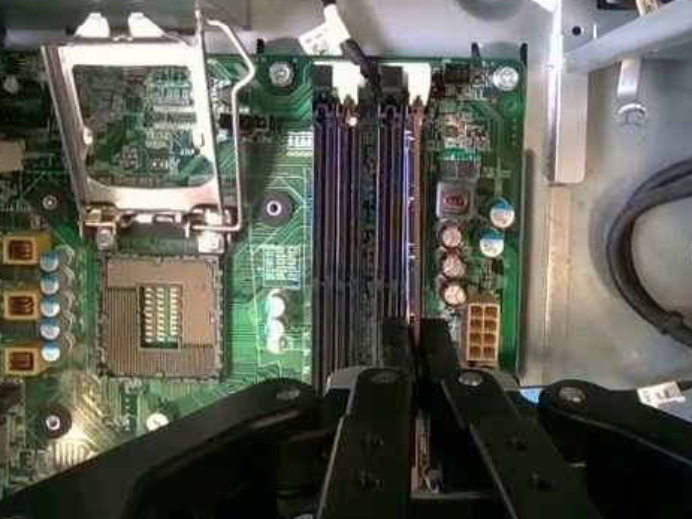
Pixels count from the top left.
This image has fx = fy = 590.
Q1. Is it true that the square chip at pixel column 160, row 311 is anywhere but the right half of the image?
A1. yes

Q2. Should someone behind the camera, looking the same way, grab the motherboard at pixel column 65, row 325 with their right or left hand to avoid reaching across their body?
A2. left

